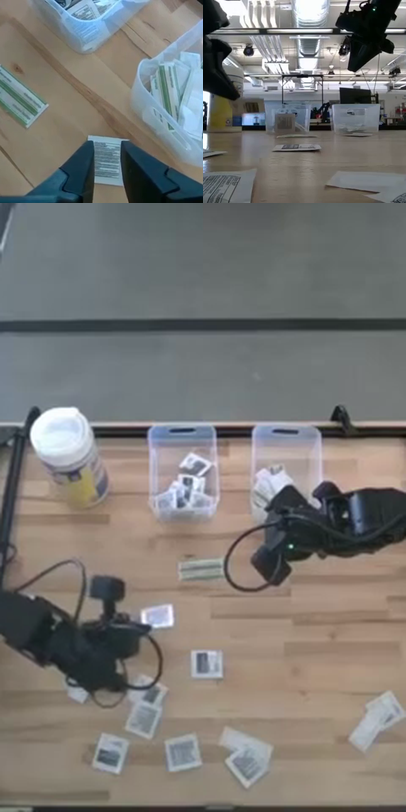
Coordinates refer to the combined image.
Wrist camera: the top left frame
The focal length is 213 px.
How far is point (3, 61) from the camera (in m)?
0.28
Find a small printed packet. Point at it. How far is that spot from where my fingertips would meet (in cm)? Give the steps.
Where the fingertips would meet: pixel (112, 152), depth ≈ 10.9 cm
Small printed packet: pixel (107, 160), depth ≈ 25.9 cm
Forward = object depth - fingertip depth = 25.9 - 10.9 = 15.0 cm
Right of the fingertips ≈ 0.8 cm
Down from the fingertips ≈ 3.5 cm
Total distance = √(forward² + right² + down²) = √(15.0² + 0.8² + 3.5²) = 15.4 cm
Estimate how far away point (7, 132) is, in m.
0.26
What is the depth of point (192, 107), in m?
0.26
